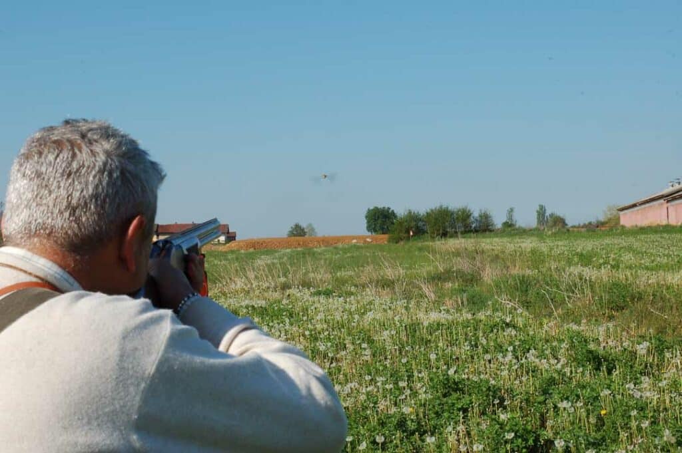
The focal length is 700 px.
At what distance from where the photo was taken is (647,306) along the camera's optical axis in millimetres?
10953

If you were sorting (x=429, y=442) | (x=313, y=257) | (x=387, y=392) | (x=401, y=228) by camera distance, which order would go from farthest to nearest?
(x=401, y=228)
(x=313, y=257)
(x=387, y=392)
(x=429, y=442)

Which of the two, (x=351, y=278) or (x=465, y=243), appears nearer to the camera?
(x=351, y=278)

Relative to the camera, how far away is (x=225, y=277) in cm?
1869

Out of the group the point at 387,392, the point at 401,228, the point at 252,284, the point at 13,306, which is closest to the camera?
the point at 13,306

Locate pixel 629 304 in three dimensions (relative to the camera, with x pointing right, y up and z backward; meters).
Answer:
(4.67, -1.27, -11.43)

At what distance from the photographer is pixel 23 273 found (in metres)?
1.78

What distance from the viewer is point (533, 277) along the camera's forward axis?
1446 cm

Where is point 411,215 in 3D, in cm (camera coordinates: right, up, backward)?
(685, 109, -6800)

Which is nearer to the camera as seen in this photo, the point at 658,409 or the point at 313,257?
the point at 658,409

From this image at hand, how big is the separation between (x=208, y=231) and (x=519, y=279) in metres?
12.1

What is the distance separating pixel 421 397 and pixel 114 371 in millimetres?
4530

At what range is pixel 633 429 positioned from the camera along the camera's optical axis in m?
5.09

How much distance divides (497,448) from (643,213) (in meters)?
73.8

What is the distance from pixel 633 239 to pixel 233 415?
123ft

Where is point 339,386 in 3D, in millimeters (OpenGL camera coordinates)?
(-16, -1535, -6766)

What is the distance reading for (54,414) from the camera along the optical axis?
158 cm

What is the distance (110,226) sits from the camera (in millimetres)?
1817

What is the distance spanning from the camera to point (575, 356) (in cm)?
723

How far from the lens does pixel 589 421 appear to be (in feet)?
17.9

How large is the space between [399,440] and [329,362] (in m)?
2.94

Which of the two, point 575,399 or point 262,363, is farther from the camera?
point 575,399

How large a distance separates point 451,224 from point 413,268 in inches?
1764
